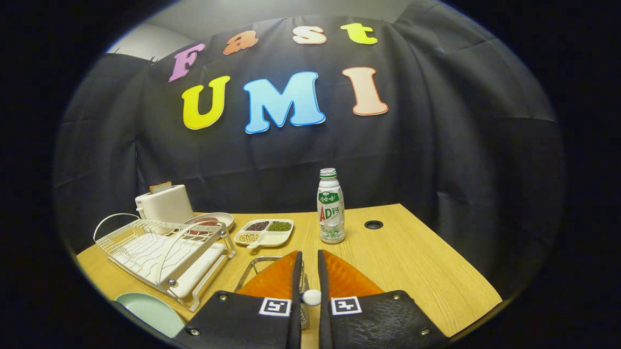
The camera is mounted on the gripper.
Q: Tell me if the square black-and-white marker seen at [275, 307] is farther away than the wooden table seen at [410, 262]. Reply YES or NO.
A: NO
Q: Need depth of the spot at [244, 135] from the camera.
A: The estimated depth of the spot at [244, 135] from the camera is 72 centimeters.
Q: Okay, how far behind the bottle seen at [330, 205] does the spot at [264, 118] sit?
A: The difference in camera distance, the spot at [264, 118] minus the bottle seen at [330, 205], is 33 centimeters.
